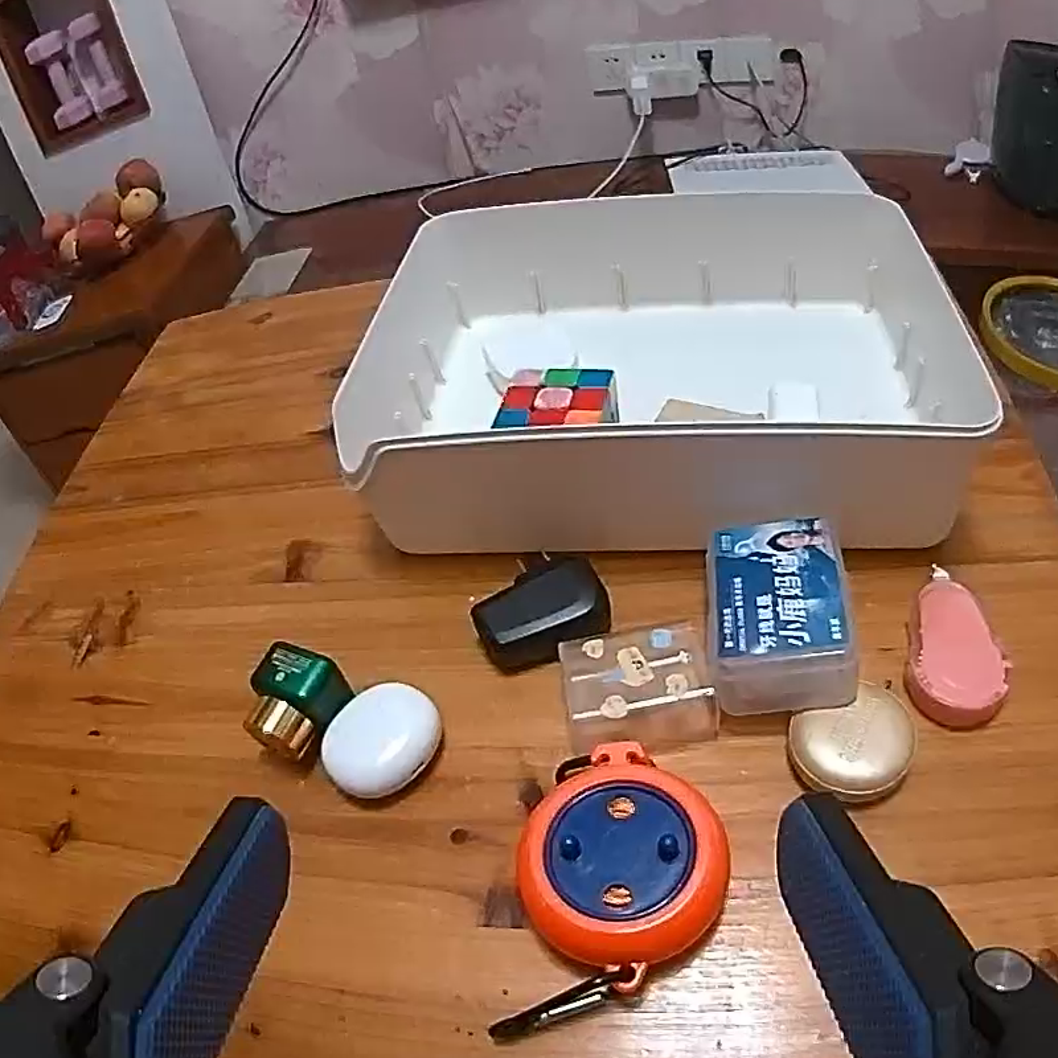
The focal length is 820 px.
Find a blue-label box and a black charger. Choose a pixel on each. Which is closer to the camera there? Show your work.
Blue-label box: at (779, 618), depth ≈ 30.8 cm
Black charger: at (541, 614), depth ≈ 35.7 cm
Comparison: 30.8 < 35.7
Closer to the camera: blue-label box
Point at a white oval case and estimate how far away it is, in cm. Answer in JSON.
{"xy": [382, 739], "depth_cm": 33.0}
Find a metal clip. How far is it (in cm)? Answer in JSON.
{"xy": [565, 1004], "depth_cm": 26.0}
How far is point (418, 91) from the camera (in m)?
1.29
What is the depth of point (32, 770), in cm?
37.3
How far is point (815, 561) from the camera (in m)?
0.33
